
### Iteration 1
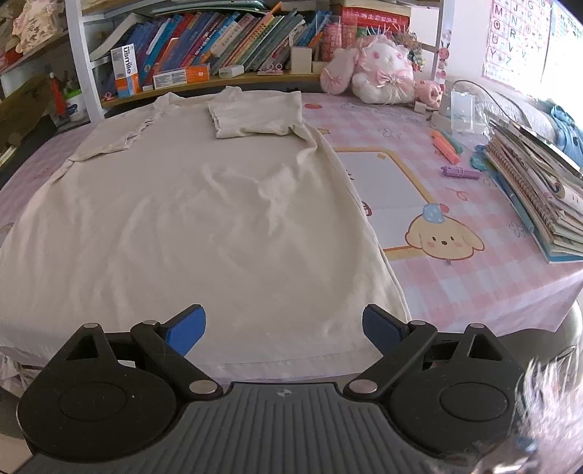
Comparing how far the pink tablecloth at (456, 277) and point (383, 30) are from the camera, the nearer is the pink tablecloth at (456, 277).
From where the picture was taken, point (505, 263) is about 23 cm away.
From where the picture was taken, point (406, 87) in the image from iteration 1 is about 51 cm away.
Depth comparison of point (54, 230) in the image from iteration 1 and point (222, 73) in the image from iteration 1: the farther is point (222, 73) in the image from iteration 1.

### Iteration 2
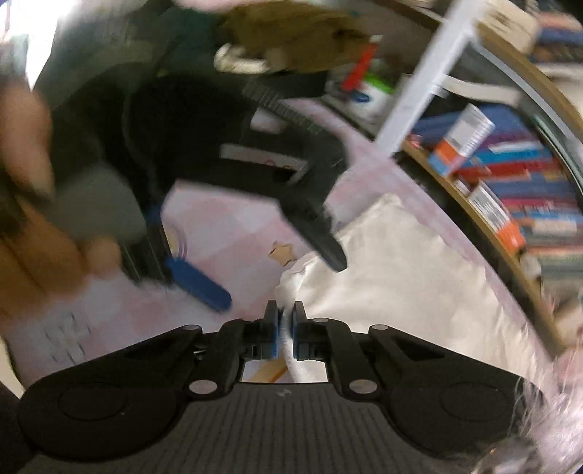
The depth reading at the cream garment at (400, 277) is 28 cm.
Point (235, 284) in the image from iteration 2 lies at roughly 22 cm from the camera.
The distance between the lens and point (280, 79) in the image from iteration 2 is 42 cm.
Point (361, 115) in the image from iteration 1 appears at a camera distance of 48 cm.
